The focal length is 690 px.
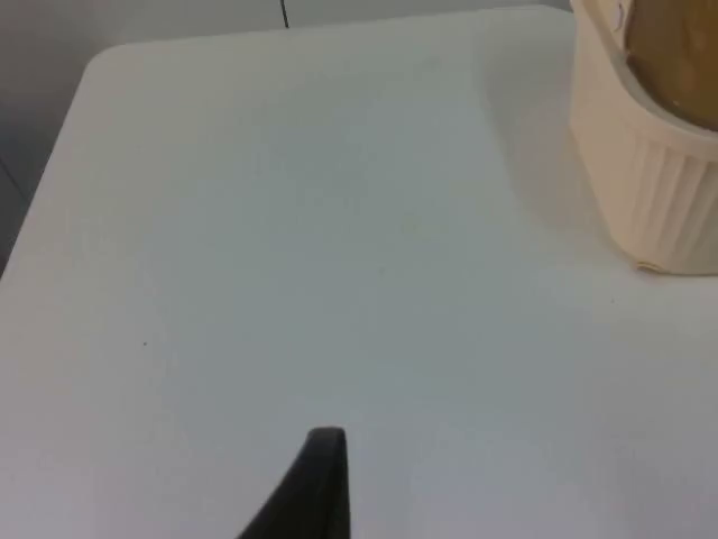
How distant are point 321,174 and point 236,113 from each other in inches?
5.02

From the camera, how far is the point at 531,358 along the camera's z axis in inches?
17.32

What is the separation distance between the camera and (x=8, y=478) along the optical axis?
413 millimetres

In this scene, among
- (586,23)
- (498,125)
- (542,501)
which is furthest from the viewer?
(498,125)

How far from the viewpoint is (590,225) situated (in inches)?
20.24

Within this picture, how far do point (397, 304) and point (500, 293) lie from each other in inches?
2.83

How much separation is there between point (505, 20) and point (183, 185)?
0.377 meters

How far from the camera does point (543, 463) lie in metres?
0.393

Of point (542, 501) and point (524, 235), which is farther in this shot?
point (524, 235)

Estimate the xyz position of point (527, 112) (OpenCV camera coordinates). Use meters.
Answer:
(0.145, -0.149, 0.611)

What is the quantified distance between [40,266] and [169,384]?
165 mm

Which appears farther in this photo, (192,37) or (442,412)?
(192,37)

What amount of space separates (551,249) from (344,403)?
0.192 meters

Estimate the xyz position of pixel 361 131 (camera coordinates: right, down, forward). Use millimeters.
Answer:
(-1, -133, 612)

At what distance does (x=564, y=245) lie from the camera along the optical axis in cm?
50.2

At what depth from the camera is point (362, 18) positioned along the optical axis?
0.743 m

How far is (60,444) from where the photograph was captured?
0.426 metres

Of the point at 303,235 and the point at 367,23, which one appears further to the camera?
the point at 367,23

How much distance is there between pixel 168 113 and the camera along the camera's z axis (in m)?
0.655

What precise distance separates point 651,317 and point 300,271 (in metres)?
0.243

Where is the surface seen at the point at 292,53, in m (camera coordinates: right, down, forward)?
(-0.073, -0.235, 0.710)

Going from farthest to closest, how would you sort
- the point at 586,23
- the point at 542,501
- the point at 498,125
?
the point at 498,125 > the point at 586,23 > the point at 542,501

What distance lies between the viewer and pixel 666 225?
0.447 metres
